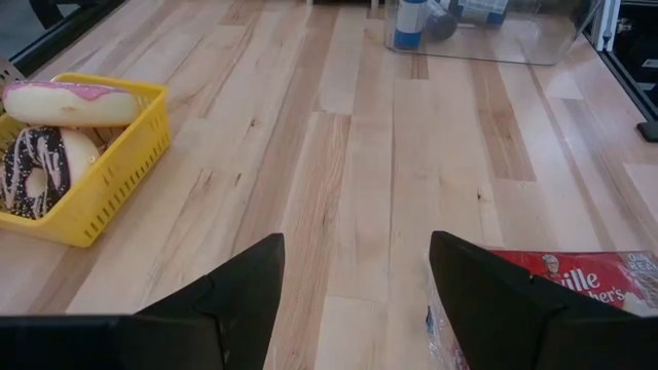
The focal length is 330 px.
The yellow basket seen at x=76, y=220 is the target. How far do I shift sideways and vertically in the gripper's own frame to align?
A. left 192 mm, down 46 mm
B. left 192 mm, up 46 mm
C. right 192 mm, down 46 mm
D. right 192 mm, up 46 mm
A
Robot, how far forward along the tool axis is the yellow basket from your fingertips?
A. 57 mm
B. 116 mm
B
